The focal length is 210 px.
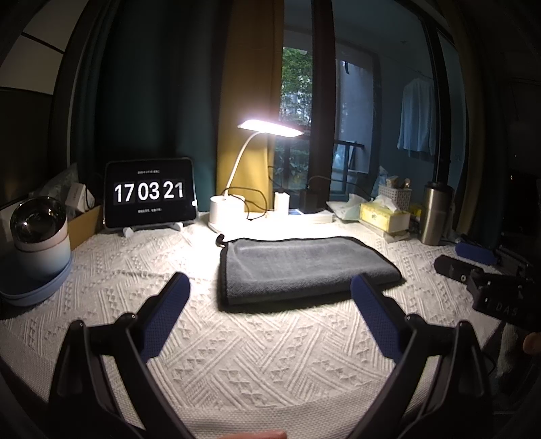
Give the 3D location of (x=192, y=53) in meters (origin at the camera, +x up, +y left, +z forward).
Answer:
(0.448, 0.209, 0.403)

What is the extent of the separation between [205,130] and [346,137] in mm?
2588

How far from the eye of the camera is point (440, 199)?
1.279ft

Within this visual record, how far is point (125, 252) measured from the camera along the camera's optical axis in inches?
13.25

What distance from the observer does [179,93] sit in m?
0.445

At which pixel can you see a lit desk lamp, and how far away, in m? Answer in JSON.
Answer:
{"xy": [271, 128], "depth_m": 0.384}

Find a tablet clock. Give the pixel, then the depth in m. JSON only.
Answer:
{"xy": [149, 192], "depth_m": 0.459}

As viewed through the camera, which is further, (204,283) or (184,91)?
(184,91)

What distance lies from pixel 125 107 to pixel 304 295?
0.625 meters

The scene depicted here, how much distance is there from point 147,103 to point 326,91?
0.591 metres

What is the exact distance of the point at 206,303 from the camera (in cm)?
24.9

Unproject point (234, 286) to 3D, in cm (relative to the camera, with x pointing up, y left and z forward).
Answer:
(-8.8, 4.5, 25.6)

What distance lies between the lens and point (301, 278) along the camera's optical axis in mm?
282

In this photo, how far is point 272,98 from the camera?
1.629ft

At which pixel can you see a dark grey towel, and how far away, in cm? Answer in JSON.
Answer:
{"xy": [301, 267], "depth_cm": 33.9}

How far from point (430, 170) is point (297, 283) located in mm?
1977

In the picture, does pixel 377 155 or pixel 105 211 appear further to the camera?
pixel 377 155

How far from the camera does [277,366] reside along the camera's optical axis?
0.167m

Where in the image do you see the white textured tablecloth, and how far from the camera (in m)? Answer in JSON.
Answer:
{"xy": [264, 355], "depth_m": 0.181}

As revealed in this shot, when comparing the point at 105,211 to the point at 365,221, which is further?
the point at 365,221

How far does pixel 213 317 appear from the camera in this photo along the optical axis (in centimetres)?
22.7
